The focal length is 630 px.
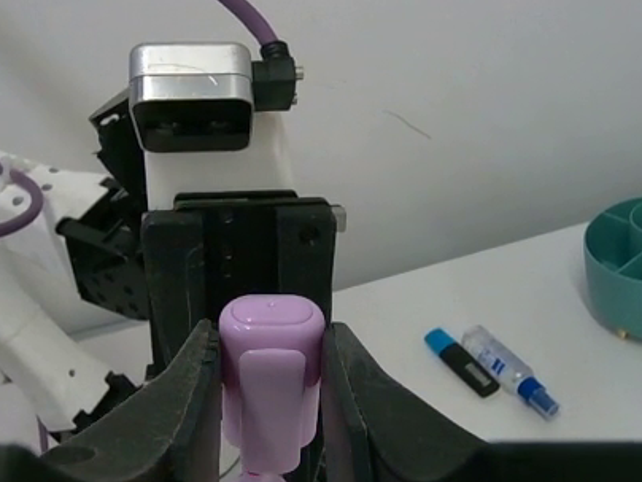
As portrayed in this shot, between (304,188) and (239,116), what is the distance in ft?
2.154

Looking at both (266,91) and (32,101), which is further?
(32,101)

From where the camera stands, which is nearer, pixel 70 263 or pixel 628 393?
pixel 70 263

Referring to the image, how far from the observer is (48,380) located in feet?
1.724

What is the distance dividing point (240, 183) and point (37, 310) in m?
0.366

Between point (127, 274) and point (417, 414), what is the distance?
292mm

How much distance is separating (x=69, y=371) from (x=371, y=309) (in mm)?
395

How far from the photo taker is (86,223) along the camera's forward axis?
377mm

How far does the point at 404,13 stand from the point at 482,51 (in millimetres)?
112

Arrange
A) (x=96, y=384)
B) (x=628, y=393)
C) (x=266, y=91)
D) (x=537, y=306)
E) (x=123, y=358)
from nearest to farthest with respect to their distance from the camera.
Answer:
(x=266, y=91) < (x=96, y=384) < (x=628, y=393) < (x=537, y=306) < (x=123, y=358)

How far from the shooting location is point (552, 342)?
0.689 m

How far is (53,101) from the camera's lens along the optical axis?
2.543 feet

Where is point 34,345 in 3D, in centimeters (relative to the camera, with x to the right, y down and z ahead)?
(-24.7, 9.0, 52.1)

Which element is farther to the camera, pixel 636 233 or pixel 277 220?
pixel 636 233

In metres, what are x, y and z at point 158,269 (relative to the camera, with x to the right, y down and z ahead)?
(-0.060, 0.011, 0.228)

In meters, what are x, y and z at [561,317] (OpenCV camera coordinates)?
(0.269, 0.085, 0.715)

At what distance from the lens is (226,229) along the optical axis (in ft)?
0.797

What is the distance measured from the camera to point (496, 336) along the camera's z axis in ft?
2.357

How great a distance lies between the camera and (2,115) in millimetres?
779

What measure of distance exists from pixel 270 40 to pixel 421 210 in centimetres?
68.9

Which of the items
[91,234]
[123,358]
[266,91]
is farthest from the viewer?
[123,358]

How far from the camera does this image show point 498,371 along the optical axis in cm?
65.1

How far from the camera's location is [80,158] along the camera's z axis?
81.9cm
